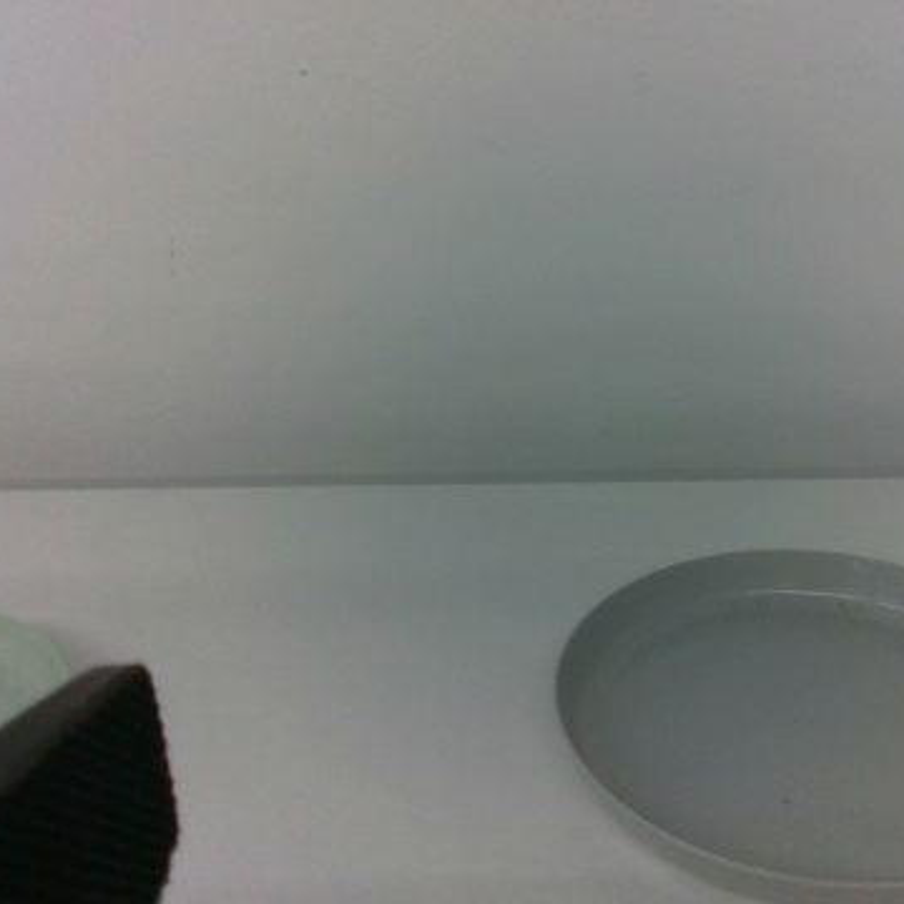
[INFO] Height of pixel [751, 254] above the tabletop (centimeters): 11.4
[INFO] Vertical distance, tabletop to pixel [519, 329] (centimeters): 7.2
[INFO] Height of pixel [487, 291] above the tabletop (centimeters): 9.4
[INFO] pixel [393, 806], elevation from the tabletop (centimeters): 0.0
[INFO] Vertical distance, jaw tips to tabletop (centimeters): 19.3
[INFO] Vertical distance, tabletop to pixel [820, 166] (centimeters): 16.1
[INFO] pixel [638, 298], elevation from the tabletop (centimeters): 9.0
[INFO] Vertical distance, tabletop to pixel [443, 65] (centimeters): 21.2
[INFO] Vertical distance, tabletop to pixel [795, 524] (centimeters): 0.0
